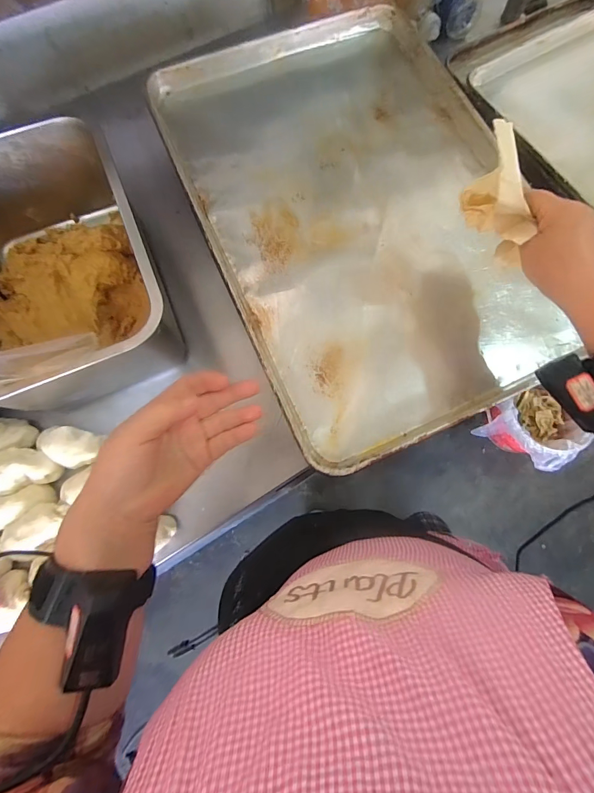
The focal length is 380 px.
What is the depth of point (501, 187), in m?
0.327
